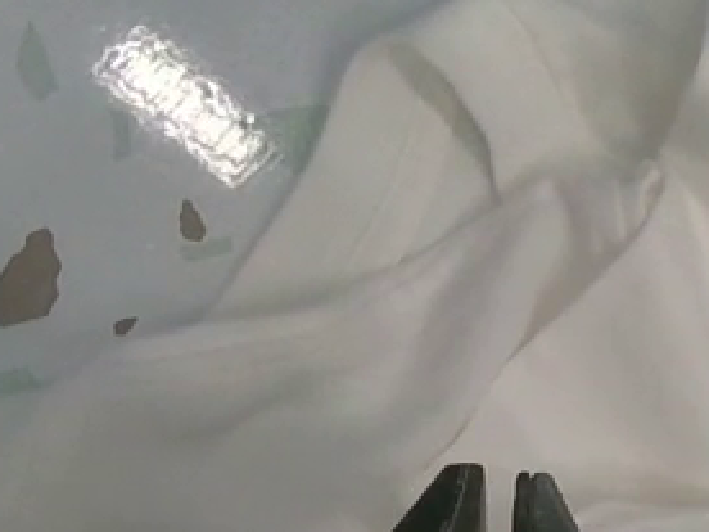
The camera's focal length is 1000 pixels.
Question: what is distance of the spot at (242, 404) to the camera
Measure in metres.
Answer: 0.223

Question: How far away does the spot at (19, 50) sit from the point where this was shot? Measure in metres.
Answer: 0.222

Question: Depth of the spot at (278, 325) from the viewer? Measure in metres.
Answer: 0.226

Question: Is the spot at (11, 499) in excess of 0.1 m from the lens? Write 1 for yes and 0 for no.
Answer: 1

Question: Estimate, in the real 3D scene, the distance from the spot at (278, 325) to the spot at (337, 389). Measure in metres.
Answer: 0.019

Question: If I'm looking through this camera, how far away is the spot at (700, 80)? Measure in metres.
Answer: 0.207

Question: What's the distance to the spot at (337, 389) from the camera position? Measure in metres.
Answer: 0.226

